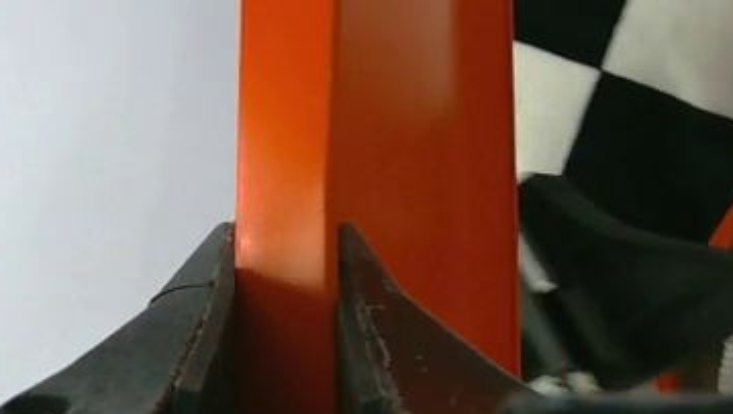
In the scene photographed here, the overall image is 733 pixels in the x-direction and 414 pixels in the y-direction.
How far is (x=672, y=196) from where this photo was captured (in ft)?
2.165

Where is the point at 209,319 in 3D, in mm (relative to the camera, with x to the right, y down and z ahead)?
(-18, 12, 98)

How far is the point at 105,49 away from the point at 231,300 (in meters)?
0.861

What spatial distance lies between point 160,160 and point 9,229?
0.618ft

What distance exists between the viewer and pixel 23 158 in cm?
92.9

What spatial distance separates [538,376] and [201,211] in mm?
585

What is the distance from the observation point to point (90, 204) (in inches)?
36.51

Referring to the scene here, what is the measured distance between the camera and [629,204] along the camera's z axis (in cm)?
66.3

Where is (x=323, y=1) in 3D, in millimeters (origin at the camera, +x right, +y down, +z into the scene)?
(-6, -28, 118)

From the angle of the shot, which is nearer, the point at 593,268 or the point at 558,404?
the point at 558,404

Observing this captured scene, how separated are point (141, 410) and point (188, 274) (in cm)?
4.5

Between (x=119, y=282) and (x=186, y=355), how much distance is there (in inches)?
34.80

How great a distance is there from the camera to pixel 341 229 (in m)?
0.127

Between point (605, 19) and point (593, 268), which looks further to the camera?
point (605, 19)

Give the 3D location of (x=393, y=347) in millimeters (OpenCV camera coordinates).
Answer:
(2, 14, 91)

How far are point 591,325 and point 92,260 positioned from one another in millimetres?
673

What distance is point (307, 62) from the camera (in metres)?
0.118

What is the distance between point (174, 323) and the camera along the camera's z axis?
0.096 m

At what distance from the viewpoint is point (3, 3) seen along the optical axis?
91.2cm

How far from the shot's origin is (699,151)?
64.7 centimetres

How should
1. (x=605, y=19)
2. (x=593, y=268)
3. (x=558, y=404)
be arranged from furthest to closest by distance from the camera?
1. (x=605, y=19)
2. (x=593, y=268)
3. (x=558, y=404)

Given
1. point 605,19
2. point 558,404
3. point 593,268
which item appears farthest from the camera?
point 605,19
